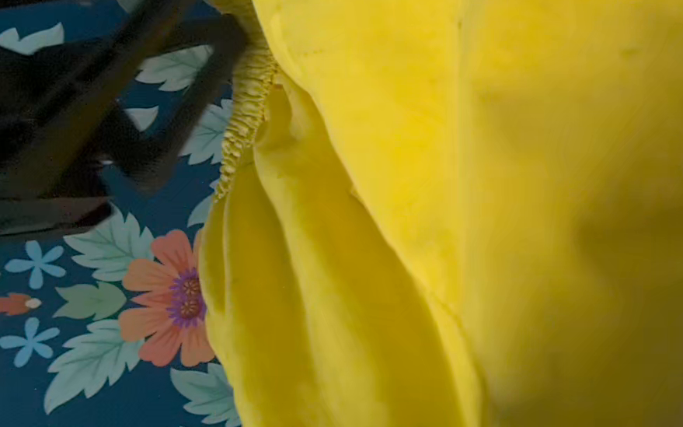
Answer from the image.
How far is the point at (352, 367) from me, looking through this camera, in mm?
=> 148 mm
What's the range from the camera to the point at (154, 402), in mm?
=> 498 mm
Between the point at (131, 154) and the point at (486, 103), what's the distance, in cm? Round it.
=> 21 cm
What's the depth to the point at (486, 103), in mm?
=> 72 mm
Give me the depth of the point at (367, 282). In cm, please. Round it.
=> 15 cm
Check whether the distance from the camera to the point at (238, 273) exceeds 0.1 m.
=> yep
